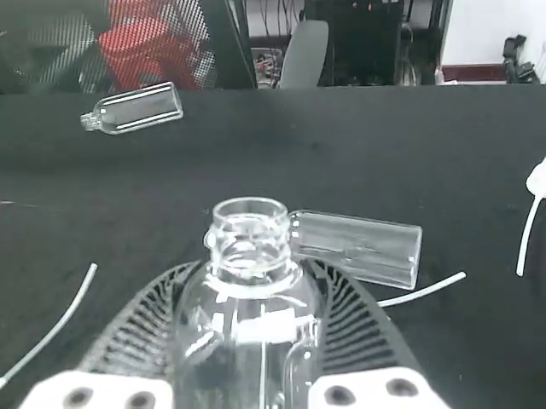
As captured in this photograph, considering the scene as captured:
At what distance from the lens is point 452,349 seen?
21.6 cm

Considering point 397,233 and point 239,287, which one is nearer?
point 239,287

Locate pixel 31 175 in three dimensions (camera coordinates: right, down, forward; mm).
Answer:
(-233, -25, 385)

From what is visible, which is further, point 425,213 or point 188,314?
point 425,213

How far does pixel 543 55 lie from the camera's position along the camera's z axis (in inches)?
44.70

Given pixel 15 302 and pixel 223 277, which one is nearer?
pixel 223 277

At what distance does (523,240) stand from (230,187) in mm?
211

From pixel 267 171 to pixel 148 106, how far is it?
180 millimetres

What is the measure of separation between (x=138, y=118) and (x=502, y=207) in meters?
0.344

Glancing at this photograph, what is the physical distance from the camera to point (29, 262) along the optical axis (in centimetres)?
31.3

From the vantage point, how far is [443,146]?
31.2cm

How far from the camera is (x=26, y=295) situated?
0.293 metres

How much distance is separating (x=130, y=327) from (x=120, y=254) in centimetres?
22.1

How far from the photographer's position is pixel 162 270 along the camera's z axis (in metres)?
0.284

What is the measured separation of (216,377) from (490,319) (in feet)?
0.616

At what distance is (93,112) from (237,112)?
0.175 m

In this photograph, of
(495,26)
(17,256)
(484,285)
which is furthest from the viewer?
(495,26)

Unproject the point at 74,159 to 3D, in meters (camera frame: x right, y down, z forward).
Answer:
(-0.193, -0.042, 0.389)

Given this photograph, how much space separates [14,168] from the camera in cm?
39.9

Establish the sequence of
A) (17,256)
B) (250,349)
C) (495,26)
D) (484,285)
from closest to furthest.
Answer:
(250,349)
(484,285)
(17,256)
(495,26)

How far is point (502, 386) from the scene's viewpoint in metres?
0.201

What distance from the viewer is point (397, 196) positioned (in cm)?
28.9

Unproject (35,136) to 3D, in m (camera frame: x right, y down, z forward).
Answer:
(-0.256, -0.072, 0.429)
